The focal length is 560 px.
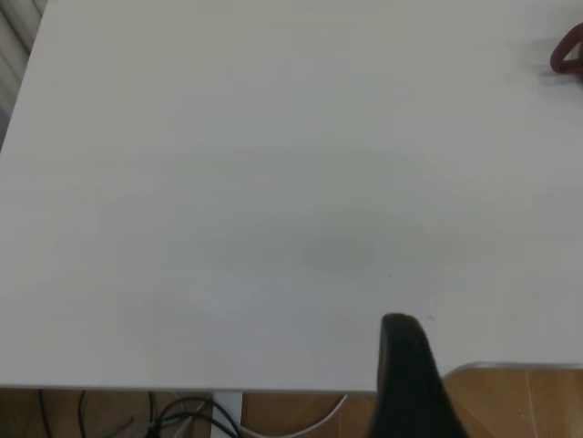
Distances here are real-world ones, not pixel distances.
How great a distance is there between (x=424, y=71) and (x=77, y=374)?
430mm

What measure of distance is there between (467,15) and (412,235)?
271 millimetres

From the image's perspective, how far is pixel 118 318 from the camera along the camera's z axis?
47.1 cm

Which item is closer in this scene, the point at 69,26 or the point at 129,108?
the point at 129,108

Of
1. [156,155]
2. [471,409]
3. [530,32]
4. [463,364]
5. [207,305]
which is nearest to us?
[463,364]

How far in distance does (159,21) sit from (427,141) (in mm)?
323

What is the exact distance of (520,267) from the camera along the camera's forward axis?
47.3 cm

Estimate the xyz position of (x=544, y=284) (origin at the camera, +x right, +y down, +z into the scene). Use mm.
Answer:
(204, 48, 466)

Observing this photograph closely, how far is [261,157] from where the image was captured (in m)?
0.536

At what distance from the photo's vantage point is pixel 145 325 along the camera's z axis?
1.532 ft

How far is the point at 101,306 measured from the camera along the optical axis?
18.75 inches

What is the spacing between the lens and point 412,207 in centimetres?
50.4

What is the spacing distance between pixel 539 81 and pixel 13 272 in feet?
1.729

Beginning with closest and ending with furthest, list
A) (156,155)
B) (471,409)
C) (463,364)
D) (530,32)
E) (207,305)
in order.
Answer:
(463,364) → (207,305) → (156,155) → (530,32) → (471,409)

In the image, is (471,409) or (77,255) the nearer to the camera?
(77,255)

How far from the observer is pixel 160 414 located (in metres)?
1.154

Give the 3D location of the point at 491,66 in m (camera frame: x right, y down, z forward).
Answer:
(0.197, -0.162, 0.571)

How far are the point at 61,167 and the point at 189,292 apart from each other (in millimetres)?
186

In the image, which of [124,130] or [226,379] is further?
[124,130]

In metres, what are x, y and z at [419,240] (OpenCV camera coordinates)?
(0.107, 0.013, 0.489)

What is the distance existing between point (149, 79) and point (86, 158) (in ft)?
0.354

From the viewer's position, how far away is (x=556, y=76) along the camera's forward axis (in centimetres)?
56.2

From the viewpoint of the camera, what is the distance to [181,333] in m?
0.462
